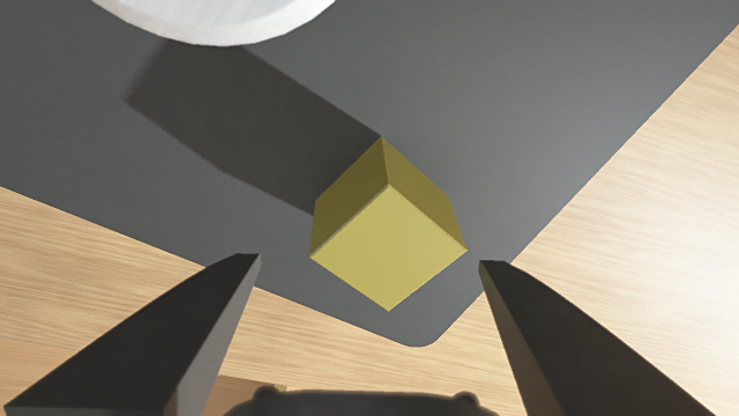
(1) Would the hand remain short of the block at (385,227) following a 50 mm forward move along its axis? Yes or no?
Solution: No
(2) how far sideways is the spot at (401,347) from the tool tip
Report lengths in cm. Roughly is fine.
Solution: Right 2 cm
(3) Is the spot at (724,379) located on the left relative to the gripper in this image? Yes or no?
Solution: No
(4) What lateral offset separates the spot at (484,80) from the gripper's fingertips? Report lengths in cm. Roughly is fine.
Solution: Right 5 cm
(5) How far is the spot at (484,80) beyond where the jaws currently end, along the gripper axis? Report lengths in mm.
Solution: 75 mm
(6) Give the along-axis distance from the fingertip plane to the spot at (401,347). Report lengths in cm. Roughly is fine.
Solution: 11 cm
